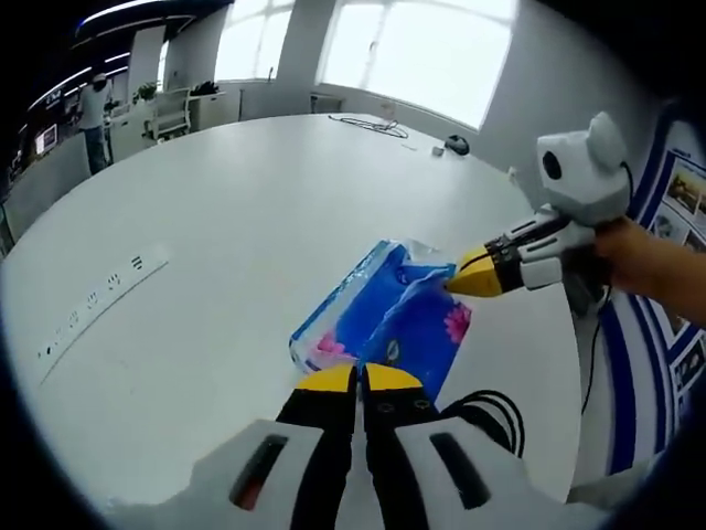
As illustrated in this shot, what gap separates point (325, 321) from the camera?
0.15 metres

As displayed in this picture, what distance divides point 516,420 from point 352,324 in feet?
0.68

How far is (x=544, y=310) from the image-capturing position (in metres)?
0.29

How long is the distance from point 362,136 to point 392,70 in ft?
4.93

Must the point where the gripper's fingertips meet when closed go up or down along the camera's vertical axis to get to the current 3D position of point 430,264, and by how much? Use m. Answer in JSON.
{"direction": "up", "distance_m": 0.049}

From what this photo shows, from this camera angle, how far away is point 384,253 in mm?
181

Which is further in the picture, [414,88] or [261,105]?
[261,105]

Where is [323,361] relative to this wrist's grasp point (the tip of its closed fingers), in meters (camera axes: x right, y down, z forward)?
(-0.019, 0.009, 0.006)

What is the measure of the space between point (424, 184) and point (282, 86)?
8.557 feet

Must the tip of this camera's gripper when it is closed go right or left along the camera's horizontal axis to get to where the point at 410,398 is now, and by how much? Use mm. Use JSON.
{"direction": "right", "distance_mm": 23}

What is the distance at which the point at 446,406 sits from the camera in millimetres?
165

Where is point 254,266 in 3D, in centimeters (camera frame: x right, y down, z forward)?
(-11.3, 0.4, 23.1)

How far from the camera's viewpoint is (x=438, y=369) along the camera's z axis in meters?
0.14

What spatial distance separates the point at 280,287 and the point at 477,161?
135.4 cm

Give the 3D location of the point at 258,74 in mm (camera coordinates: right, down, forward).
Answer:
(-1351, -2516, 2120)

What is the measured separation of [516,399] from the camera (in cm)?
17.6

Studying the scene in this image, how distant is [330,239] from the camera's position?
29.5 centimetres

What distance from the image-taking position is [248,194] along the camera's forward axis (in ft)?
1.09

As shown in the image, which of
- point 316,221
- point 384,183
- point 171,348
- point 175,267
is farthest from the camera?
point 384,183

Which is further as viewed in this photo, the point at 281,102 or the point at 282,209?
the point at 281,102

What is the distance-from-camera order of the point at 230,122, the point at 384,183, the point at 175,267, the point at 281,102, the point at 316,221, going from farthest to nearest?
the point at 230,122 → the point at 281,102 → the point at 384,183 → the point at 316,221 → the point at 175,267

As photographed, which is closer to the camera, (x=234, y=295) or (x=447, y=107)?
(x=234, y=295)

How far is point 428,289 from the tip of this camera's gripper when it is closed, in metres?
0.07

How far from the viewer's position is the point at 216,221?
0.882ft

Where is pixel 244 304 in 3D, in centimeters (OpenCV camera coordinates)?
(-10.8, 3.9, 19.6)

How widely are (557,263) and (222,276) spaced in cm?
29.5

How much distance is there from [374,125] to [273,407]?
1.27 metres
